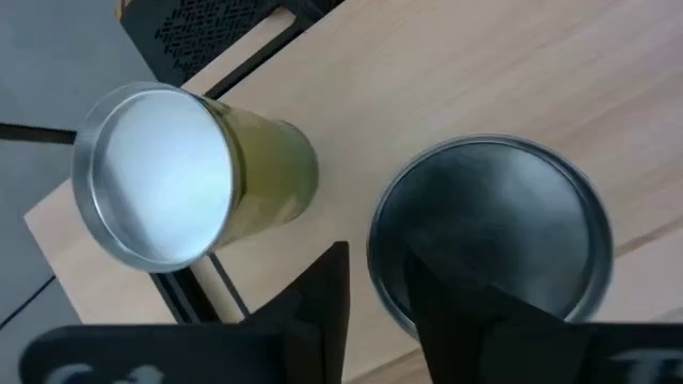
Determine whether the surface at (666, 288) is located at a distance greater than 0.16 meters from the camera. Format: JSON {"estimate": true}
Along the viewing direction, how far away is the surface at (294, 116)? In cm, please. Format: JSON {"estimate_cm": 21.3}
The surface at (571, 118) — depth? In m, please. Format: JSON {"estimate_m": 0.179}
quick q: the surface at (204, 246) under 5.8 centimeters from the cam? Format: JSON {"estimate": false}
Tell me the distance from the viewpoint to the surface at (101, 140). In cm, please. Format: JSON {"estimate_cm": 12.8}
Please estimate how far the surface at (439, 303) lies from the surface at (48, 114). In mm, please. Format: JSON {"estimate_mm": 1829}
